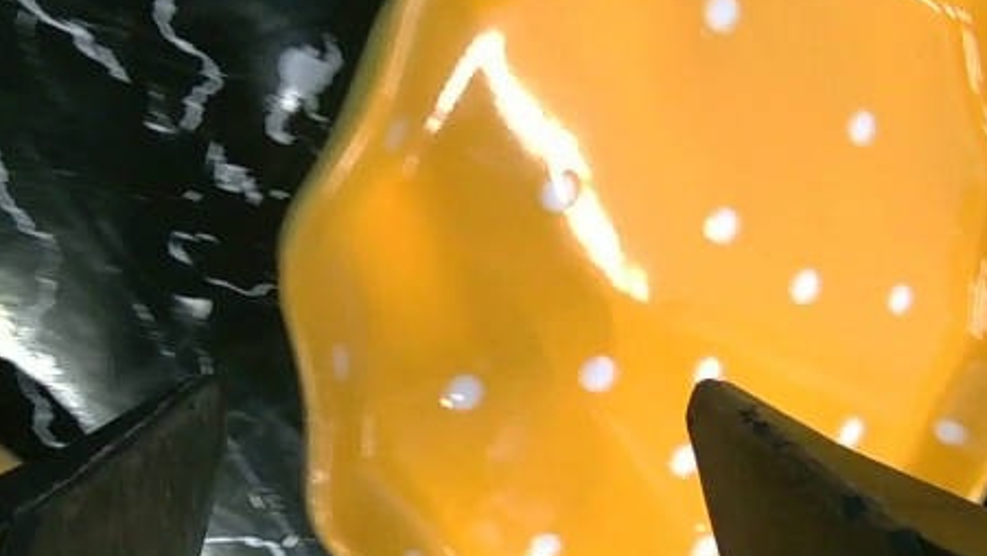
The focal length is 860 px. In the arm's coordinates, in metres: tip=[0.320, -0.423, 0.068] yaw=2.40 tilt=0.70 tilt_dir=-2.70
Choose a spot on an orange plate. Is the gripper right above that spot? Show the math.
Orange plate: pixel (718, 110)
Spot straight below the gripper: (436, 372)
Gap right in the picture ≈ 0.062 m
Gap up in the picture ≈ 0.050 m
Picture right, in the arm's axes = (cos(yaw), sin(yaw)) = (cos(2.40), sin(2.40)) = (-0.737, 0.675)
Picture up, in the arm's axes = (-sin(yaw), cos(yaw)) = (-0.675, -0.737)
Move = gap right × picture right + gap up × picture up = 0.062 × (-0.737, 0.675) + 0.050 × (-0.675, -0.737) = (-0.079, 0.005) m
New position = tip + move = (0.320, -0.423) + (-0.079, 0.005) = (0.241, -0.418) m
Length of the move = √((-0.079)² + 0.005²) = 0.079 m
Lined up (within 0.02 m)? 0.079 ≥ 0.02, so no
